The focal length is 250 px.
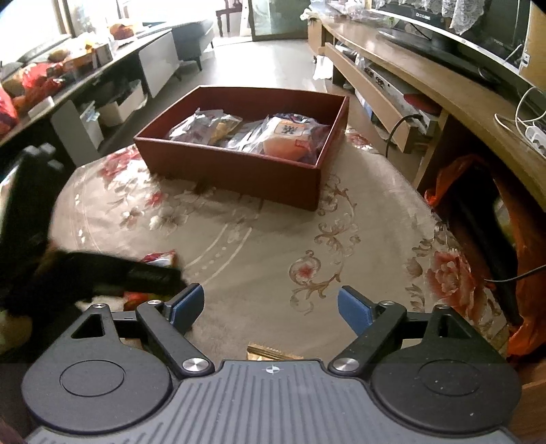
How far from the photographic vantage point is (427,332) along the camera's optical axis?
0.066 metres

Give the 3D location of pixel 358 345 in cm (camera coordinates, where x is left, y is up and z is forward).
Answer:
(-2.5, -3.3, 6.5)

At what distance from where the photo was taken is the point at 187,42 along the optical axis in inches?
50.86

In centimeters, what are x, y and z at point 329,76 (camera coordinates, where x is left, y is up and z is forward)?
(-24.1, 65.1, 91.3)

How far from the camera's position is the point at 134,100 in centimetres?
87.5

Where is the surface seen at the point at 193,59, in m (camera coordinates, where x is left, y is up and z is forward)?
(0.555, 1.213, 1.441)

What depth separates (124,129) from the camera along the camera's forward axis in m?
0.818

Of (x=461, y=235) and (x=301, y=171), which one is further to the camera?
(x=461, y=235)

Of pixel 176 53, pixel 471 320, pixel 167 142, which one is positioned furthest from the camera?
pixel 176 53

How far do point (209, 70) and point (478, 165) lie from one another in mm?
1766

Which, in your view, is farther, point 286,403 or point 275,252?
point 275,252

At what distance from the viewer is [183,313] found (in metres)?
0.097

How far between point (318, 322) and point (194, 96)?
0.421m

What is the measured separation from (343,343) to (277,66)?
173.6 cm

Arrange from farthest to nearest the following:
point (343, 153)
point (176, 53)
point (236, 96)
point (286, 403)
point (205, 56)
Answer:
point (205, 56), point (176, 53), point (236, 96), point (343, 153), point (286, 403)

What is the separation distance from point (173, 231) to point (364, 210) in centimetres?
23.6

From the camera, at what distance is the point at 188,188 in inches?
13.43

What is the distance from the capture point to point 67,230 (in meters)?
0.319

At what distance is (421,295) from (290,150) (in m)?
0.220

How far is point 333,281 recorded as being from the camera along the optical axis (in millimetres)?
248

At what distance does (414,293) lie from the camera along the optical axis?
230 millimetres

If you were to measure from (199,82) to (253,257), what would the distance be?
1.520m

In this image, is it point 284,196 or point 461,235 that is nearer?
point 284,196
